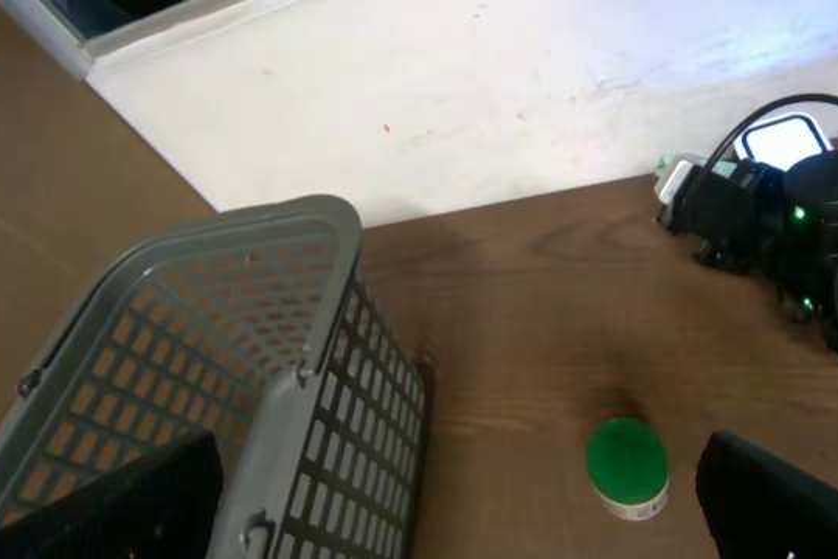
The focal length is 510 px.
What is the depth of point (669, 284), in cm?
58.0
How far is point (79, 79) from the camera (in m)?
0.644
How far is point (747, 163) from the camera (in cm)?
42.8
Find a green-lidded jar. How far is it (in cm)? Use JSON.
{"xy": [626, 463], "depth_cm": 41.0}
